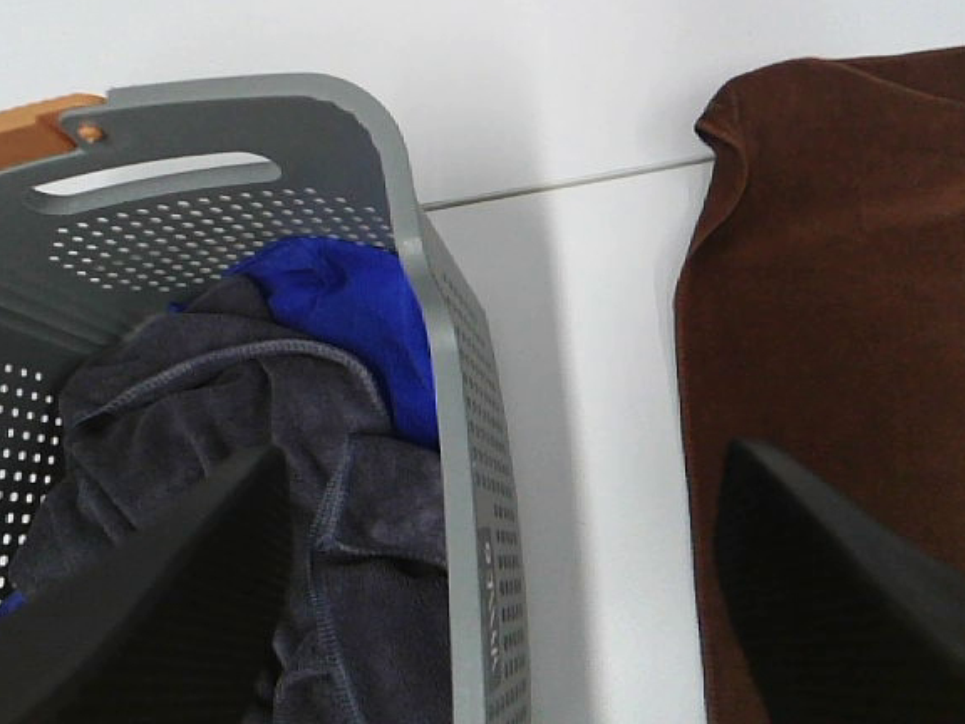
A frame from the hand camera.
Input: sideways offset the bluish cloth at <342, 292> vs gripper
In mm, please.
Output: That's 77 mm left.
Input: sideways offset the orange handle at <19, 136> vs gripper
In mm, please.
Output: That's 193 mm left.
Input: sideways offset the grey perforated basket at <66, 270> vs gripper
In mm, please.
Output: That's 220 mm left.
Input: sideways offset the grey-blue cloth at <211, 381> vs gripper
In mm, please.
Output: That's 141 mm left.
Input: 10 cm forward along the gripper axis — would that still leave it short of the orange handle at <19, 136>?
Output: Yes.
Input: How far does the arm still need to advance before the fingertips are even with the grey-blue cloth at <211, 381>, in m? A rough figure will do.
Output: Roughly 0.27 m ahead of the tips.
